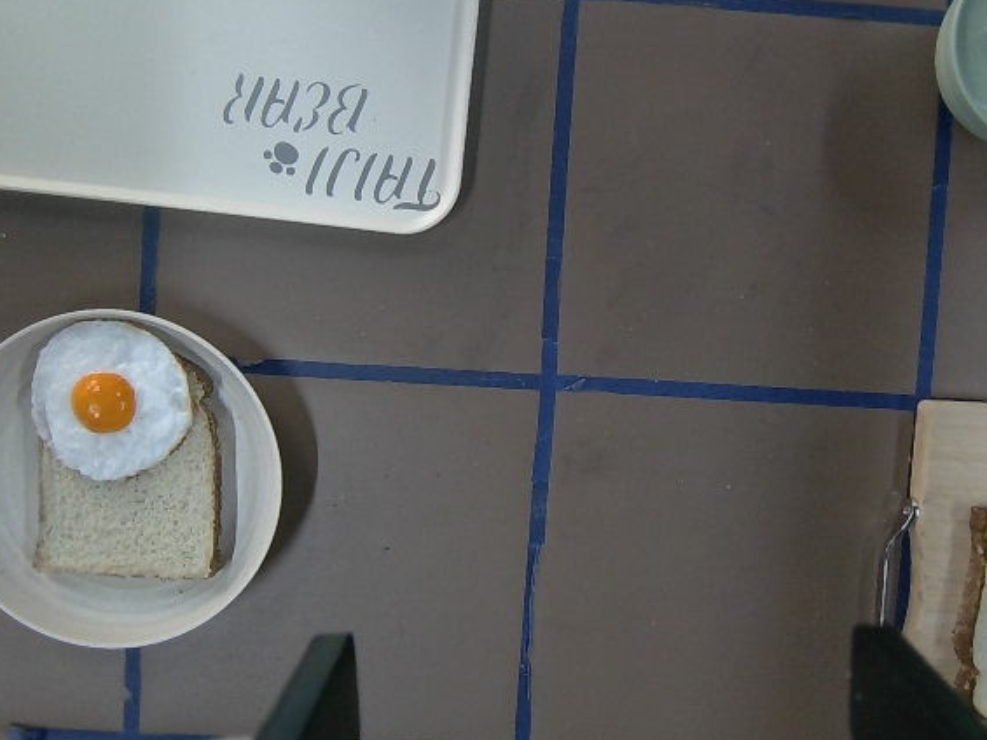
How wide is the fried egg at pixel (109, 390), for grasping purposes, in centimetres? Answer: 9.1
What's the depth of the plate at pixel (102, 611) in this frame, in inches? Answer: 19.4
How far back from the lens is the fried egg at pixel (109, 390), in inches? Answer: 18.2
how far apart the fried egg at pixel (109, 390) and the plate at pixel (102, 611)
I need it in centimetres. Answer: 14.1
